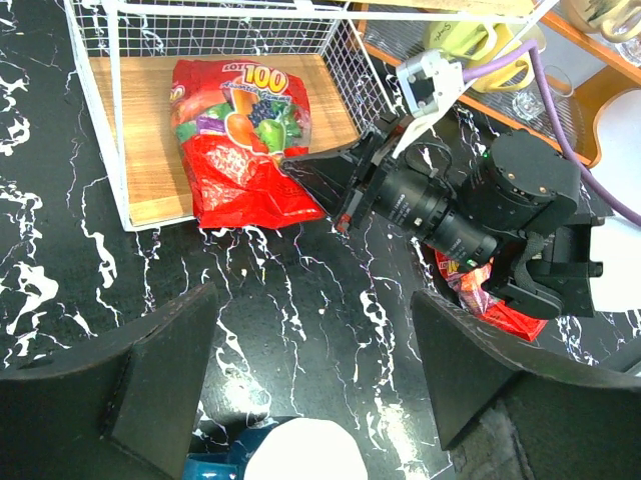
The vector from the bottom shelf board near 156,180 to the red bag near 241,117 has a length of 10.3 cm.
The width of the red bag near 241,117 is 13.0 cm.
